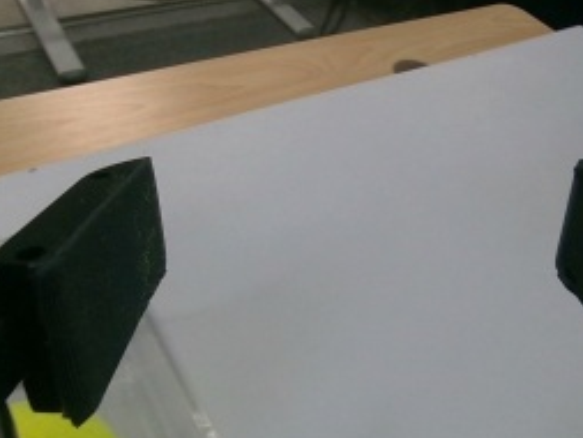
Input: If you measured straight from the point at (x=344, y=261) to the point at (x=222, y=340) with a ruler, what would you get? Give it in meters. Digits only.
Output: 0.085
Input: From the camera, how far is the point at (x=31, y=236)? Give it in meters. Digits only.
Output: 0.074
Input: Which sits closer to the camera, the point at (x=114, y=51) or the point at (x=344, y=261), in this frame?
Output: point at (x=344, y=261)
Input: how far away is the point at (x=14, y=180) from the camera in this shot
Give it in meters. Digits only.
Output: 0.303
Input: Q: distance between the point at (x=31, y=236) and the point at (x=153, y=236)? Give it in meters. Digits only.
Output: 0.027
